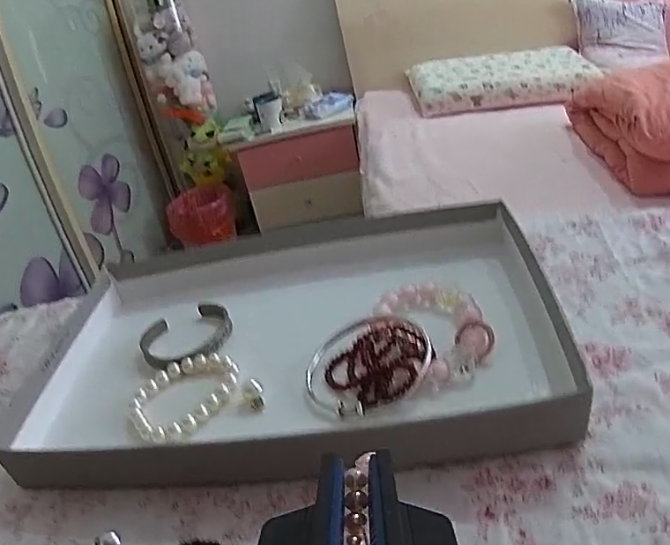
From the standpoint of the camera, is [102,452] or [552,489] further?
[102,452]

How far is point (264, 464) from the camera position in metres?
0.241

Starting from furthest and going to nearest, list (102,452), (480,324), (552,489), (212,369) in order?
(212,369) → (480,324) → (102,452) → (552,489)

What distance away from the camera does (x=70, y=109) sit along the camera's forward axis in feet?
5.358

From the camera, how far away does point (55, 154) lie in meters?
1.520

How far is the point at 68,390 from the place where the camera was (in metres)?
0.351

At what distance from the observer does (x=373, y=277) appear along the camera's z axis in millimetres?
391

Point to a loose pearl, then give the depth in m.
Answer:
(108,542), 0.225 m

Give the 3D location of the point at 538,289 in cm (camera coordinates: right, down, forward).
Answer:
(11.8, 0.8, 30.3)

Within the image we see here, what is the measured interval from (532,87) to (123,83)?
1.568 m

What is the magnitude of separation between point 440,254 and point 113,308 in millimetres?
268

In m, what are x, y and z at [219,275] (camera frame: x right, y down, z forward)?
(-0.092, 0.002, 0.426)

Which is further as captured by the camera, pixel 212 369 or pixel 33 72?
pixel 33 72

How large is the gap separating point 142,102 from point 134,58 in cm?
20.0

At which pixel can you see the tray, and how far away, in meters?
(287, 461), 0.240 meters

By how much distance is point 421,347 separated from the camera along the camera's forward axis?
0.291 meters

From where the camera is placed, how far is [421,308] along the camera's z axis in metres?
0.345

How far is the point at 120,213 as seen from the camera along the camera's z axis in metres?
1.891

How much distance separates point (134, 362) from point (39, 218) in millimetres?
1317
